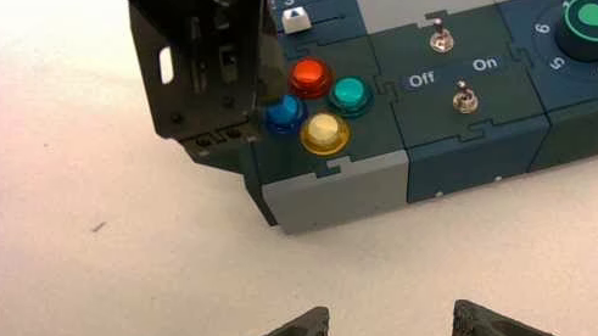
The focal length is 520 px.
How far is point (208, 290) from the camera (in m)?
0.407
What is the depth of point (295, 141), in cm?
35.0
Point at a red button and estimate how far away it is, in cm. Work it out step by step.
Position in the image: (309, 73)
Opposite edges: (310, 57), (310, 98)
Apparent size = 98 - 57 = 41 px
Physical size ~ 2.9 cm
Depth = focal length * physical size / apparent size = 520 * 2.9 / 41 = 36.8 cm
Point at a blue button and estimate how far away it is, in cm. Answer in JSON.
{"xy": [284, 115], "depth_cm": 34.9}
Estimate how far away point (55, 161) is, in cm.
45.6
